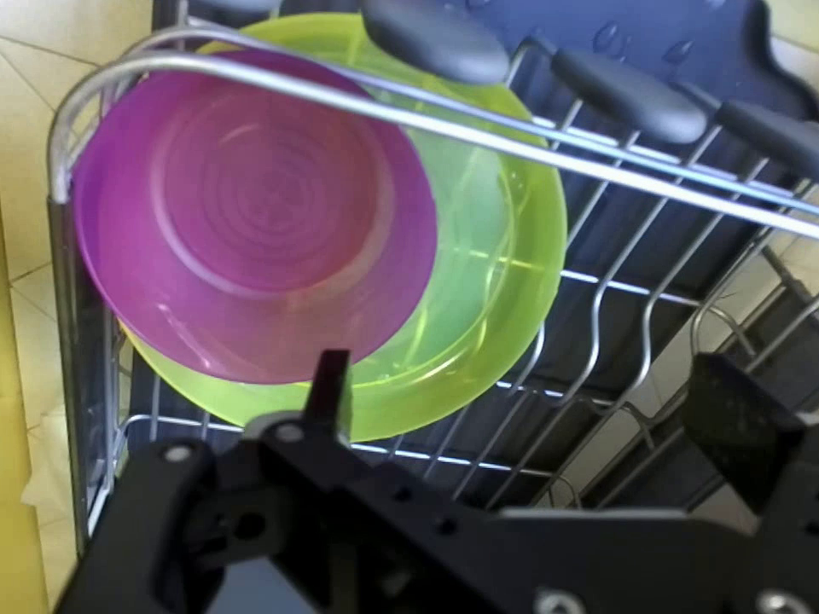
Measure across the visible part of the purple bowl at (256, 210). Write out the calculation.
Physical size ≈ 12.6 cm
Edges: (75, 188), (426, 283)
Apparent size = √((426 − 75)² + (283 − 188)²) = 364 px
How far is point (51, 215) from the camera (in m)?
0.196
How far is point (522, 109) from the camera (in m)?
0.227
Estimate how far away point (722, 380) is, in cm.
14.3
